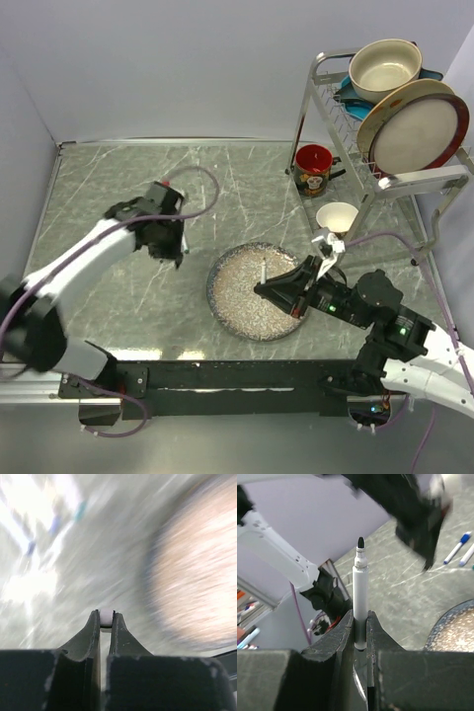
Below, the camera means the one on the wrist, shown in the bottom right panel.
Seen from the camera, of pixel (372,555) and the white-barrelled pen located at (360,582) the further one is pixel (372,555).
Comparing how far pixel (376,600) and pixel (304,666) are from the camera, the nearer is pixel (304,666).
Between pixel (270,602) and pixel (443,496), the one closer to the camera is pixel (443,496).
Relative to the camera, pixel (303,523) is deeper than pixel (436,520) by 39.1 centimetres.
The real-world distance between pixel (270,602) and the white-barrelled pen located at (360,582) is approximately 77.9 centimetres.
